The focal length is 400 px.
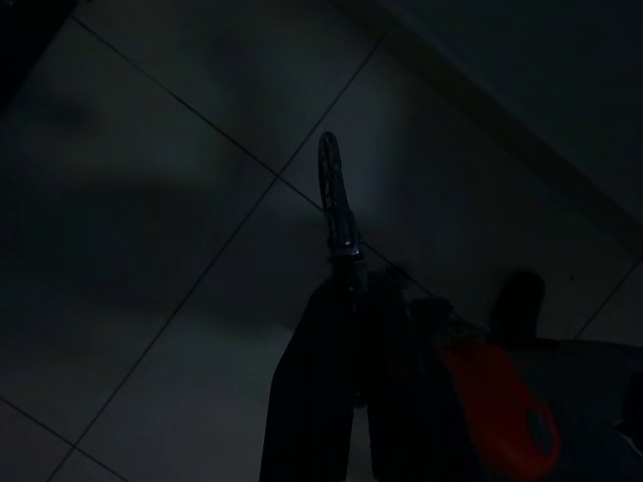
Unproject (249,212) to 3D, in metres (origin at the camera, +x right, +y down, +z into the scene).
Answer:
(-0.106, -0.043, 0.589)

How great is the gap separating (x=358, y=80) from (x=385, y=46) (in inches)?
2.33

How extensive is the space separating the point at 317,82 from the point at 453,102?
0.19 metres

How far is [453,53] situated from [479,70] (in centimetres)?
4.1

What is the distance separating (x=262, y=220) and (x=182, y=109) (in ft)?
0.63

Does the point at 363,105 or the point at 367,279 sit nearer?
the point at 367,279

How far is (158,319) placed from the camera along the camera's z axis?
0.60m

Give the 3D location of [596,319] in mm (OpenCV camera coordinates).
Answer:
(445, 127, 644)

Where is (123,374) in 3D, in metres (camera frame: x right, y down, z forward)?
(-0.301, 0.200, 0.602)

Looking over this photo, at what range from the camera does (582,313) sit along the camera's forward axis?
2.101ft

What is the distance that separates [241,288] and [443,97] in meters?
0.40

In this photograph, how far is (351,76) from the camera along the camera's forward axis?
0.56 m

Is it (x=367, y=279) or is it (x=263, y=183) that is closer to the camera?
(x=367, y=279)

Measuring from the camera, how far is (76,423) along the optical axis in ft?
1.98

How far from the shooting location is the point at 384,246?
60.2 centimetres

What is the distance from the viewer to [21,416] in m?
0.60

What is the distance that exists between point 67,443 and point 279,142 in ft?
1.83

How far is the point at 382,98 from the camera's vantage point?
569 millimetres

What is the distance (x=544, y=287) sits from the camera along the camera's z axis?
62.4 cm

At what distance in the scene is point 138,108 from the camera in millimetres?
566

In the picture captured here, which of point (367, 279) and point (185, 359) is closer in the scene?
point (367, 279)
